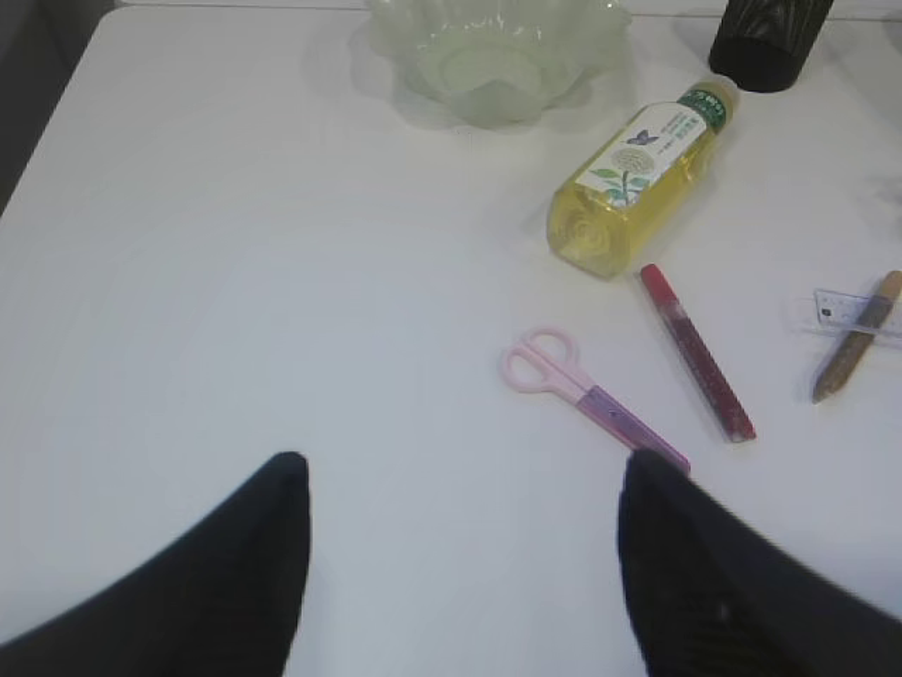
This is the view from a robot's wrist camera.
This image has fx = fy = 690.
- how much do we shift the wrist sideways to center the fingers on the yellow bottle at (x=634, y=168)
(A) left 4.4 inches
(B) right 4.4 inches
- B
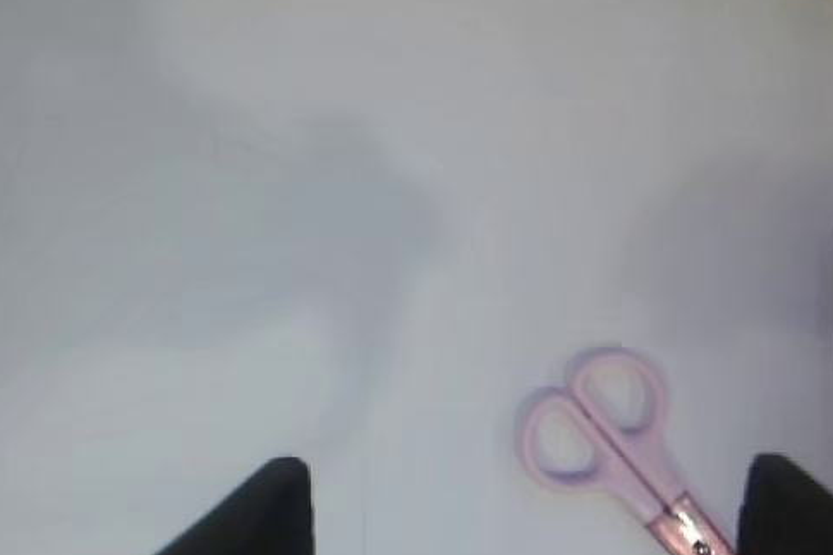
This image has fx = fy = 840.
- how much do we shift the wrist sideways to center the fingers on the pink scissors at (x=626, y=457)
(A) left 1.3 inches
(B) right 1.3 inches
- B
